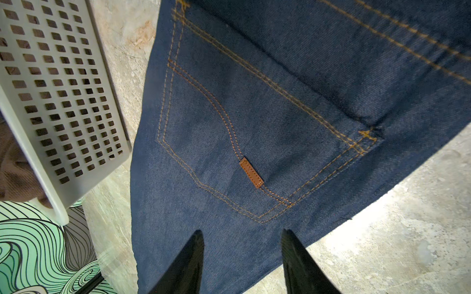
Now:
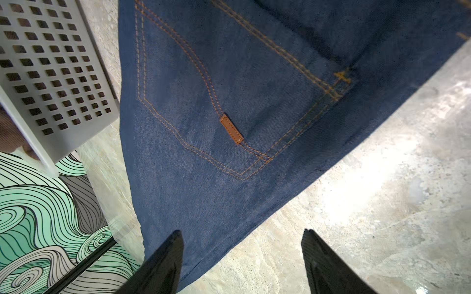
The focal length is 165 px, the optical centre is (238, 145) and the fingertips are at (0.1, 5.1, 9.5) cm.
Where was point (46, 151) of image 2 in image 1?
[60, 198]
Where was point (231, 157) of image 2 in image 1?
[250, 199]
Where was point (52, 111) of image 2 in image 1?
[71, 159]
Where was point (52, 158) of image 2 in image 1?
[64, 206]
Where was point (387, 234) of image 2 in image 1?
[400, 291]
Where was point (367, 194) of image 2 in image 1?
[378, 251]
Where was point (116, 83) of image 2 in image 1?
[131, 127]
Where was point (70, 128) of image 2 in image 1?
[85, 174]
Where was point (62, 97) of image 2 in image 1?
[81, 146]
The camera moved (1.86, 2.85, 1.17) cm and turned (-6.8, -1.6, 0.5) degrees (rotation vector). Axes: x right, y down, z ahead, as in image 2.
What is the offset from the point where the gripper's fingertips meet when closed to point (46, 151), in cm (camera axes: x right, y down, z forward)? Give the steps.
Same point in image 1: (60, 198)
Lens distortion: small
With the camera's turn undone = (60, 198) rotated by (6.8, 1.6, -0.5) degrees = (75, 177)
Disparity in x = 75 - 46 = 29 px
Pixels from centre = 75 - 238 = -163 px
Depth = (focal length · move right - pixels from centre · move ahead) / disparity = (165 · 1.86 - (-163) · 1.17) / 29 = (306.9 - (-190.71)) / 29 = 497.61 / 29 = 17.2 cm
Right of the camera = (x - centre x) · depth / focal length = (46 - 238) · 17.2 / 165 = -20.0 cm
Down from the camera = (y - centre y) · depth / focal length = (151 - 145) · 17.2 / 165 = 0.6 cm
From the fingertips = (right, down, depth) - fingertips = (-20.0, 0.6, 17.2) - (0.1, 5.1, 9.5) = (-20.1, -4.5, 7.7) cm
Would closing now pinch that exact spot? no
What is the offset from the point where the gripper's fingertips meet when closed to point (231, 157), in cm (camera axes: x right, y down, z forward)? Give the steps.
Same point in image 1: (250, 199)
Lens distortion: small, but non-square pixels can throw off triangulation
Depth ≈ 16.2 cm
Right of the camera ≈ -0.6 cm
Down from the camera ≈ 1.0 cm
From the fingertips = (right, down, depth) - fingertips = (-0.6, 1.0, 16.2) - (0.1, 5.1, 9.5) = (-0.7, -4.1, 6.7) cm
Would closing now pinch that exact spot? no
